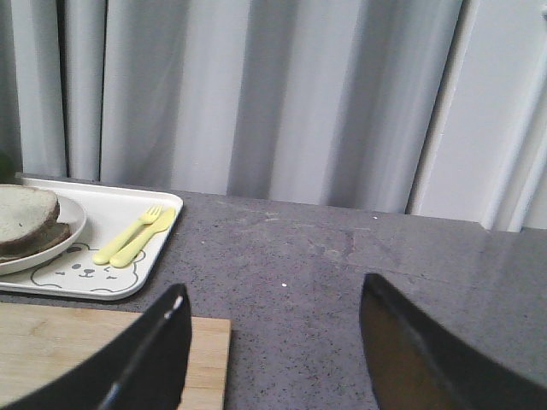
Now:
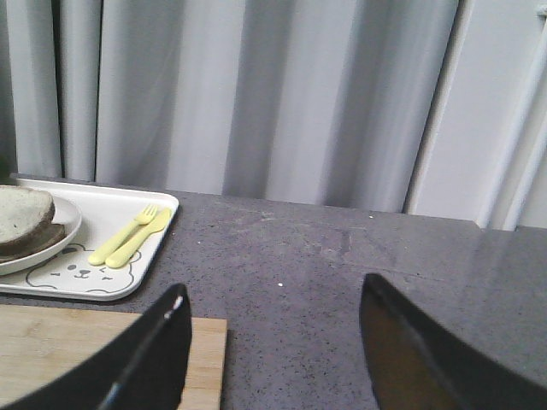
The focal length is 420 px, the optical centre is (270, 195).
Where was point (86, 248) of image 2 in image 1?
[91, 248]
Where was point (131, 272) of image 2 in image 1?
[135, 272]
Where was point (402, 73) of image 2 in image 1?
[406, 73]
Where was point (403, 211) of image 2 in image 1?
[407, 212]
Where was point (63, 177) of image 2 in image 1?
[68, 176]
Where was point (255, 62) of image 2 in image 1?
[259, 63]
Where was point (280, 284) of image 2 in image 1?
[284, 285]
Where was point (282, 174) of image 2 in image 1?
[286, 175]
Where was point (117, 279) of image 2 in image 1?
[121, 279]
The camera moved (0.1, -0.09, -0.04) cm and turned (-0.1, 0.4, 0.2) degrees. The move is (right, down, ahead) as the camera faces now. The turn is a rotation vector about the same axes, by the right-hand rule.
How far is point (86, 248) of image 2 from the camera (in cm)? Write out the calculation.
Match in image 1: (91, 248)
Lens distortion: small
Corrected for the turn = (91, 248) rotated by (0.1, -0.4, -0.2) degrees = (88, 248)
Parallax in x = 88 - 86 = 2 px, too small to triangulate
Depth by eye ~ 53.6 cm
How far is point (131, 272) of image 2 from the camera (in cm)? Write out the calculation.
Match in image 1: (135, 272)
Lens distortion: small
Corrected for the turn = (135, 272) rotated by (0.1, -0.4, -0.2) degrees = (132, 272)
Parallax in x = 132 - 131 = 1 px, too small to triangulate
Depth by eye ~ 49.8 cm
